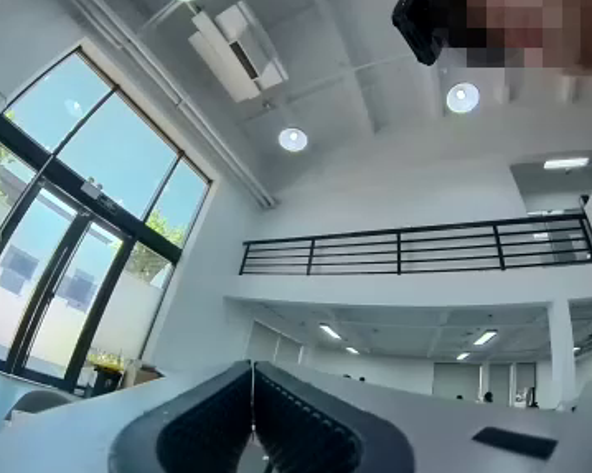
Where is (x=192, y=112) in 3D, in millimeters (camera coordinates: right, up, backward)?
(-1845, 2318, -4054)

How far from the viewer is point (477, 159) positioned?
14.179ft

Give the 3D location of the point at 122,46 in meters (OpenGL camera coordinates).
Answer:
(-2.586, 3.076, -2.779)

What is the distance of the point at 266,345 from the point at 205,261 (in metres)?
3.148

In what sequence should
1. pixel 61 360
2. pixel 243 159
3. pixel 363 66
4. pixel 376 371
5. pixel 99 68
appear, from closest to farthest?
pixel 61 360 < pixel 99 68 < pixel 363 66 < pixel 243 159 < pixel 376 371

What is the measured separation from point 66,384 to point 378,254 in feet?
17.378

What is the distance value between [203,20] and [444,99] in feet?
15.782

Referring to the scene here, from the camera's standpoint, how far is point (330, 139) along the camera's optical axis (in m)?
5.820

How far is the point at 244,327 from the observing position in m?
5.467

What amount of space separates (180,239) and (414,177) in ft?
15.576

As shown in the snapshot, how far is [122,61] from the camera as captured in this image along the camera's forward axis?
296.4 centimetres

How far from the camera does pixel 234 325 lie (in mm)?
5173

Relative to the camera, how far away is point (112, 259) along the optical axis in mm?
3143

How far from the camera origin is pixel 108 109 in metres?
3.124

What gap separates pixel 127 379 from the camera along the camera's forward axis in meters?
2.639

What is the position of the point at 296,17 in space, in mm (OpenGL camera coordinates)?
(147, 3876, -3624)

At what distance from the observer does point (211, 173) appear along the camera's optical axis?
5.043m

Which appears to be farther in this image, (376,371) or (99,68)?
(376,371)

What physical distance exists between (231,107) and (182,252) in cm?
343.9

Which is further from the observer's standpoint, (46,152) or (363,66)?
(363,66)

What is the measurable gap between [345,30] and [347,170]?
2.877 metres

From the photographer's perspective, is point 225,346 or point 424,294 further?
point 225,346

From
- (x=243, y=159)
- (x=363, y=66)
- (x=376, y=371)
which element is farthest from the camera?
(x=376, y=371)
